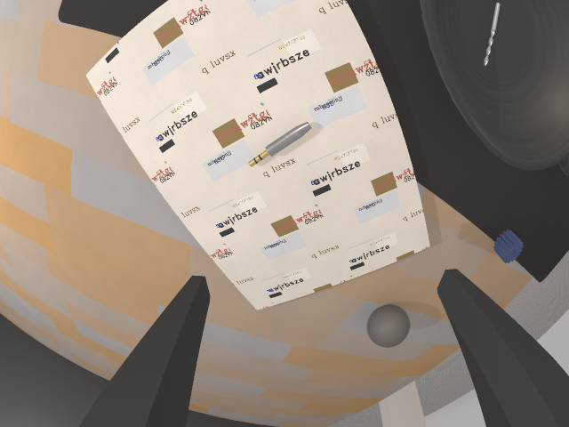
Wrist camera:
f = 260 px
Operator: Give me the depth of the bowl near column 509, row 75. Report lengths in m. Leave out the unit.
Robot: 0.120
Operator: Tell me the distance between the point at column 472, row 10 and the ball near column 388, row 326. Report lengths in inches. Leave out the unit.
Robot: 10.0
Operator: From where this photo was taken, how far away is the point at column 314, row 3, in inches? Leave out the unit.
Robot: 4.2
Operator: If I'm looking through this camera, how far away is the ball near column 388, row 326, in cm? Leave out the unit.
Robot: 20.7
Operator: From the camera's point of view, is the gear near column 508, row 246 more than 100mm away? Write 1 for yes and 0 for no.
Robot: 1
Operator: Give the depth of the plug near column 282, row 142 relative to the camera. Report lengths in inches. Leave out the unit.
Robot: 5.6
